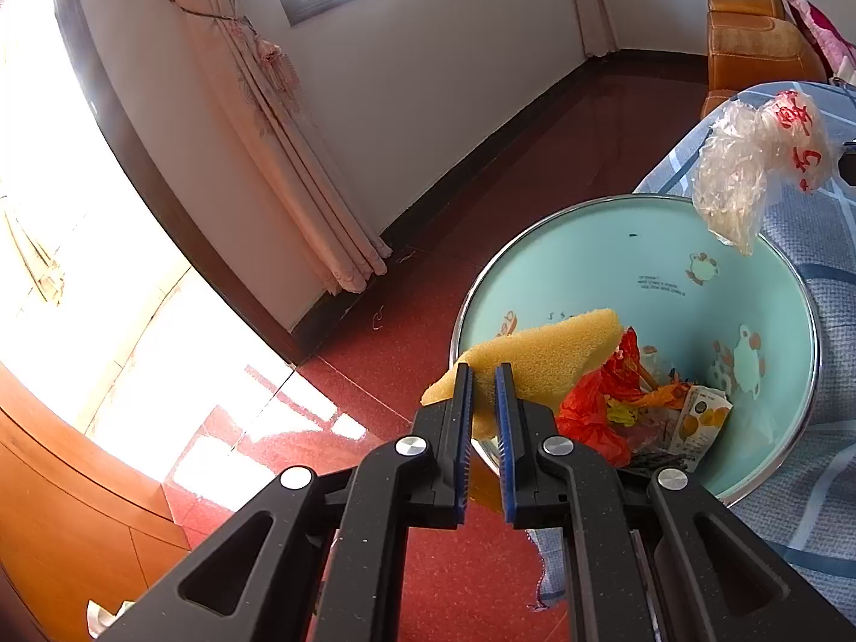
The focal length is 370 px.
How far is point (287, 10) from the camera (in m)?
0.709
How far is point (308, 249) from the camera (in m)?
0.976
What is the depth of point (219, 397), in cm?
111.6
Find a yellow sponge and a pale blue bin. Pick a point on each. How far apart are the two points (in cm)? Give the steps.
Yellow sponge: pixel (550, 356), depth ≈ 13.7 cm
Pale blue bin: pixel (637, 255), depth ≈ 29.1 cm
Offset in the image plane ≈ 11.5 cm
Depth offset = 29.1 − 13.7 = 15.4 cm
Straight-line distance = √(offset in the image plane² + depth offset²) = √(11.5² + 15.4²) = 19.2 cm
